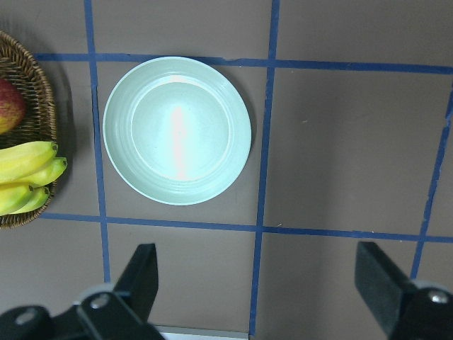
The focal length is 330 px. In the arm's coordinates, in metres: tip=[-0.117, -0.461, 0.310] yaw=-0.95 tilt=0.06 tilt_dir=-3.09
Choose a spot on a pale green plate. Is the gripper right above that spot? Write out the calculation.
Pale green plate: pixel (178, 134)
Spot straight below the gripper: (252, 142)
Error right in the image ≈ -0.100 m
Error up in the image ≈ 0.009 m
Image right, in the arm's axes = (cos(yaw), sin(yaw)) = (cos(-0.95), sin(-0.95)) = (0.582, -0.813)
Image up, in the arm's axes = (-sin(yaw), cos(yaw)) = (0.813, 0.582)
Move = error right × image right + error up × image up = -0.100 × (0.582, -0.813) + 0.009 × (0.813, 0.582) = (-0.051, 0.087) m
Target = tip + move = (-0.117, -0.461) + (-0.051, 0.087) = (-0.168, -0.374) m
Distance to move = √((-0.051)² + 0.087²) = 0.101 m
Lined up (within 0.02 m)? 0.101 ≥ 0.02, so no
